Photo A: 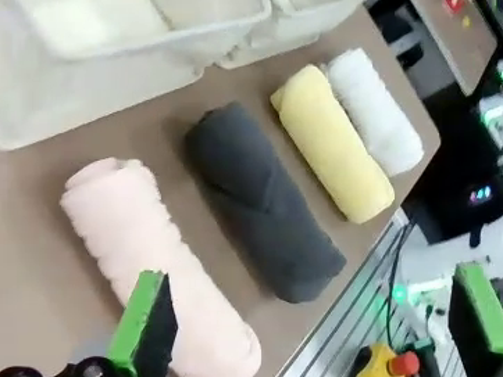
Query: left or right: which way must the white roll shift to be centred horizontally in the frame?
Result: Left.
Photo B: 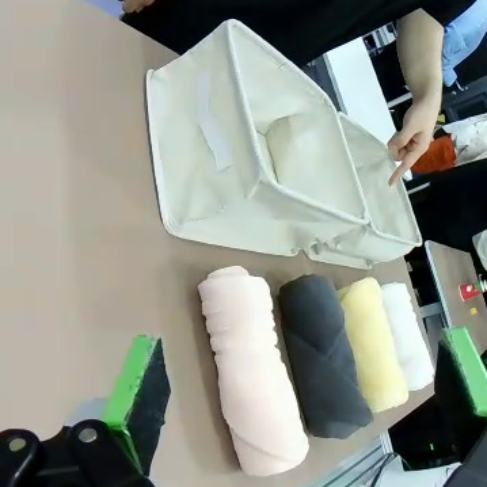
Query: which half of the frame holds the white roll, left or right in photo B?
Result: Right.
